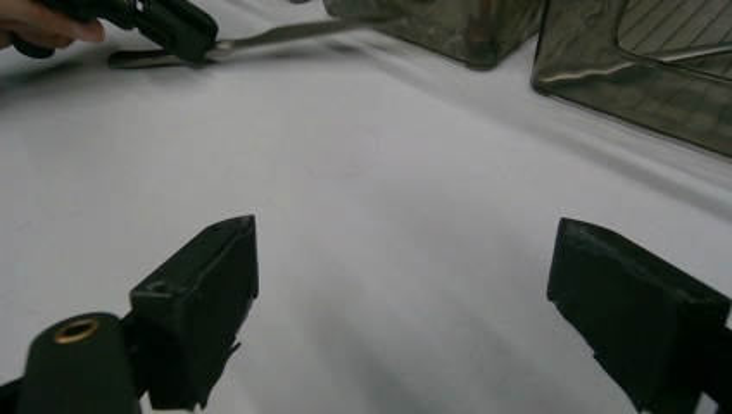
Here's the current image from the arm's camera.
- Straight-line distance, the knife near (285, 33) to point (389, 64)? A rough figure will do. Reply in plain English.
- The real-world distance between the knife near (285, 33) and point (389, 64) is approximately 9 cm.
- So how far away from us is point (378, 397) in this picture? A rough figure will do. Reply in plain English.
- The distance between the lens and point (378, 397) is 11 cm.
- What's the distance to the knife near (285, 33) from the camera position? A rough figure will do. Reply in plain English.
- Seen from the camera, the knife near (285, 33) lies at a depth of 26 cm.
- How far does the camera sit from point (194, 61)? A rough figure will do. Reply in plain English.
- The z-distance from the camera to point (194, 61) is 26 cm.
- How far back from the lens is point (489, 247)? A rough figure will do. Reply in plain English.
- Seen from the camera, point (489, 247) lies at a depth of 14 cm.
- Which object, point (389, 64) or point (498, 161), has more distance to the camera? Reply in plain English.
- In this photo, of point (389, 64) and point (498, 161), the more distant one is point (389, 64).
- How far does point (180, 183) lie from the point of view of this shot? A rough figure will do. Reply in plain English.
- In this image, the depth of point (180, 183) is roughly 19 cm.
